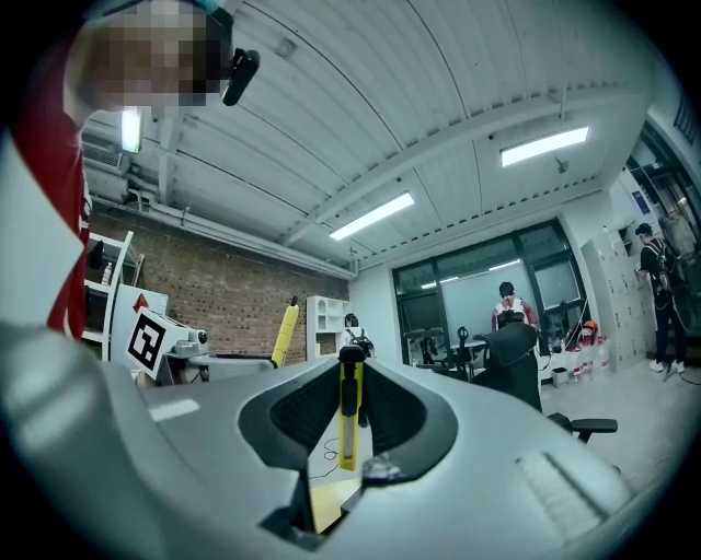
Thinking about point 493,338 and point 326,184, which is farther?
point 326,184

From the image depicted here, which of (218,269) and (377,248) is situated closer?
(218,269)

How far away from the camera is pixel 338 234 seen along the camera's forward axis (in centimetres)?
216.4

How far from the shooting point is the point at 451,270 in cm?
297.2

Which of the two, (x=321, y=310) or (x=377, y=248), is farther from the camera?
(x=377, y=248)

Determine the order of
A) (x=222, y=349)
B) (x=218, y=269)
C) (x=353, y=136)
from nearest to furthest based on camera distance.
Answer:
(x=353, y=136) → (x=222, y=349) → (x=218, y=269)

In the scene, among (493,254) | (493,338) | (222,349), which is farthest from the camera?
(493,254)

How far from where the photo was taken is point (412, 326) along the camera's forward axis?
126.41 inches

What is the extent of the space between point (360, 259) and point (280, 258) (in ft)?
6.04

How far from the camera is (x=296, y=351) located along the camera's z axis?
2563mm

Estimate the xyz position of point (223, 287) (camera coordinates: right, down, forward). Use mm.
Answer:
(-1821, 147, 1940)

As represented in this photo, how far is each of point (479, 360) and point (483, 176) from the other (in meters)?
2.44

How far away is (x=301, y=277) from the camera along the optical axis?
307.3 cm

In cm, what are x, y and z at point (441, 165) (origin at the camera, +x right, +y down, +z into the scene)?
(99.2, -126.5, 153.5)

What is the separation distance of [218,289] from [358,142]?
2.46 metres

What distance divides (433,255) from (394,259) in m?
0.80

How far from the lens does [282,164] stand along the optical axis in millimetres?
1448

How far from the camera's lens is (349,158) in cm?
147.7

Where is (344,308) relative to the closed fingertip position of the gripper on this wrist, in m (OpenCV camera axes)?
(-0.204, 0.622, 3.263)

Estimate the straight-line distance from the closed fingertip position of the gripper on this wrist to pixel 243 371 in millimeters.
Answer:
125

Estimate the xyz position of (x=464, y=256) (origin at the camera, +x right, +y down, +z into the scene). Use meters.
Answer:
(2.150, -0.393, 2.850)

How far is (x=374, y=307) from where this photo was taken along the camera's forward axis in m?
3.50

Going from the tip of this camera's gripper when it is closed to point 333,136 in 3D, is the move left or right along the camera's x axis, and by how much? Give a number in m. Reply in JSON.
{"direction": "left", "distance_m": 0.187}

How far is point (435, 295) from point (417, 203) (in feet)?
5.90

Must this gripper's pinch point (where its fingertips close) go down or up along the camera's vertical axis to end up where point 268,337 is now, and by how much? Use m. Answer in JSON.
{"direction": "down", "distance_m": 0.885}

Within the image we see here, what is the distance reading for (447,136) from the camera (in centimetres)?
109.2

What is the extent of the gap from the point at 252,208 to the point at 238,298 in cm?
129.1
